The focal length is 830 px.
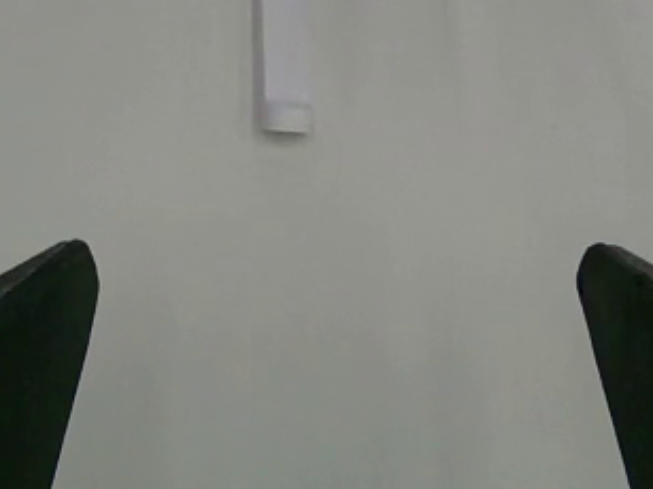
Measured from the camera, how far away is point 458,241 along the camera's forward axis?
1.629 ft

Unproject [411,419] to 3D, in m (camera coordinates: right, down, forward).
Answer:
(0.044, 0.090, 0.438)

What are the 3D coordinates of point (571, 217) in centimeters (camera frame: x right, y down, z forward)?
(15.6, -1.7, 52.2)

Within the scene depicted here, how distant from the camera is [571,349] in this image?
0.477 metres

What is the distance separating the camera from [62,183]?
0.461 m

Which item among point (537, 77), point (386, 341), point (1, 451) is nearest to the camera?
point (1, 451)

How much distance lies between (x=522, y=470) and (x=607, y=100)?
0.280 m

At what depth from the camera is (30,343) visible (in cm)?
12.1

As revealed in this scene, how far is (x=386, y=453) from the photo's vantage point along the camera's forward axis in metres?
0.427

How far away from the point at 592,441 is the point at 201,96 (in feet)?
0.986

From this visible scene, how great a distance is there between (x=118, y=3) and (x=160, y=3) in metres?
0.027

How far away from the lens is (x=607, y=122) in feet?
1.869

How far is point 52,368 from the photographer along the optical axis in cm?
13.0

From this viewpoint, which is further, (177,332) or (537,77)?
(537,77)

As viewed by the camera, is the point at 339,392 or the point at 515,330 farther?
the point at 515,330

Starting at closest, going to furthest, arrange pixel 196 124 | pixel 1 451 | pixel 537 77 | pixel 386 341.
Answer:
pixel 1 451
pixel 386 341
pixel 196 124
pixel 537 77

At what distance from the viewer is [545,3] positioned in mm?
617

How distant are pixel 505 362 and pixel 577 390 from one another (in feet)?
0.142

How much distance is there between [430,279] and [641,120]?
220 millimetres

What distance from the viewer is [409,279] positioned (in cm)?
47.7

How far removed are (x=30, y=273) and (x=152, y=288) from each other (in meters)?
0.320

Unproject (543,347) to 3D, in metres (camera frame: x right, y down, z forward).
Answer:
(0.123, 0.058, 0.474)
